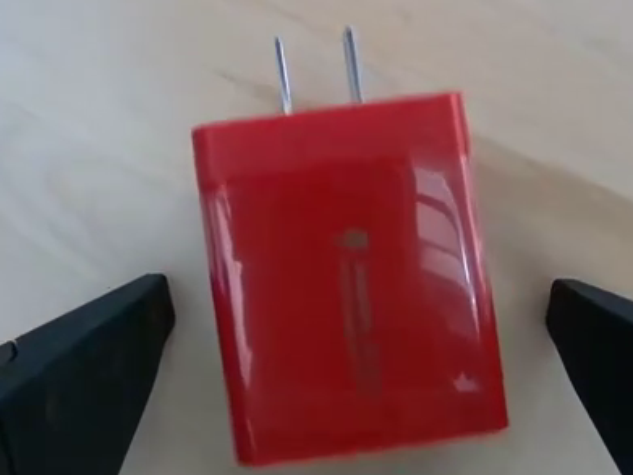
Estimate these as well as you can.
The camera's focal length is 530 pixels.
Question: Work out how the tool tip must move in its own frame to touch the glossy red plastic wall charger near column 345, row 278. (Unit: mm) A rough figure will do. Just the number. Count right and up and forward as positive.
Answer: (-5, 20, -29)

